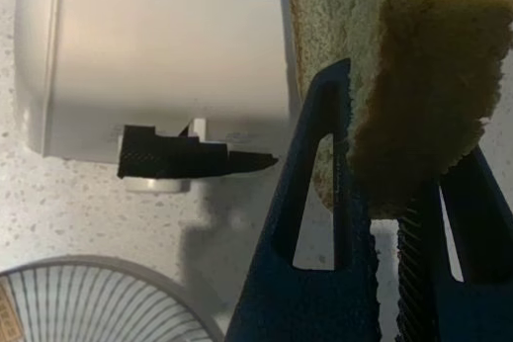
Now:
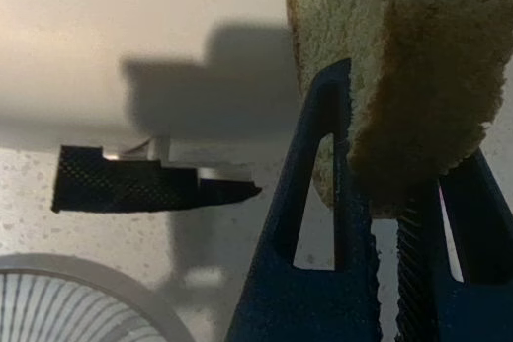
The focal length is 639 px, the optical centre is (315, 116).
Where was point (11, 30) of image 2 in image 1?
[92, 34]
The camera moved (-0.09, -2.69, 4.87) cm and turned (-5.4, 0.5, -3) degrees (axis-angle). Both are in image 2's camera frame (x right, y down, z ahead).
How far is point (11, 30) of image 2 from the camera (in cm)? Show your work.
Same point in image 1: (92, 34)
Lens distortion: small
Corrected for the turn = (92, 34) rotated by (5.4, -0.5, 3) degrees = (88, -41)
Parallax in x = 88 - 11 = 77 px
Pixels from centre = 88 - 315 = -227 px
Depth = (focal length · move right - pixels from centre · move ahead) / parallax = (639 · (-0.09) - (-227) · 4.87) / 77 = (-57.51 - (-1105.49)) / 77 = 1047.98 / 77 = 13.6 cm
